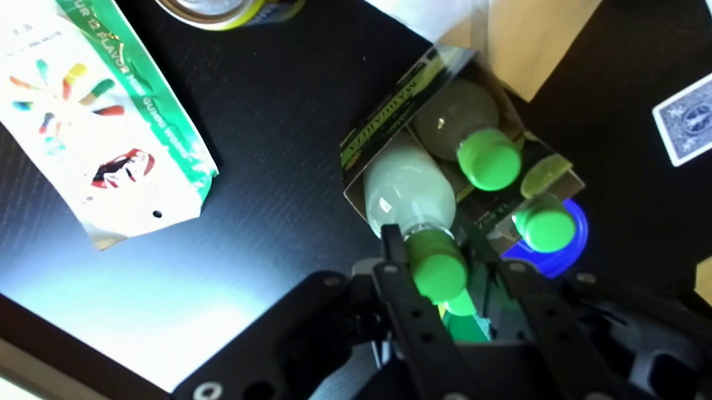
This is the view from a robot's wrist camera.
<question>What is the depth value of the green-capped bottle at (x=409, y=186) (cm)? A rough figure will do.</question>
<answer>20</answer>
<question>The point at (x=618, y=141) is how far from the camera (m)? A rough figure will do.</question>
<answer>0.35</answer>
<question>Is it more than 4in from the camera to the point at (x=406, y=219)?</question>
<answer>Yes</answer>
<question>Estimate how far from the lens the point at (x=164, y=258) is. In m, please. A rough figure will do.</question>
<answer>0.42</answer>
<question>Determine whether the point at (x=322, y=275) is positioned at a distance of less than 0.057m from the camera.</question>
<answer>No</answer>
